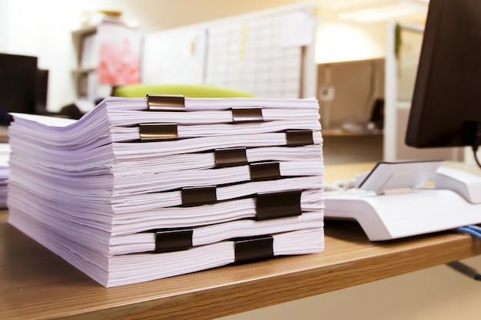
How far is the stack of paper at 169,183 from where the picture was taken?
A. 0.97 meters B. 1.36 meters C. 0.69 meters D. 0.49 meters
=> C.
Tell me the width of the stack of paper at 169,183 in the real world.
A. 0.17 meters B. 0.09 meters
=> A.
Camera-to-black binder clip at 278,205 range?
A. 0.71 meters B. 0.19 meters C. 0.30 meters D. 0.46 meters
=> A.
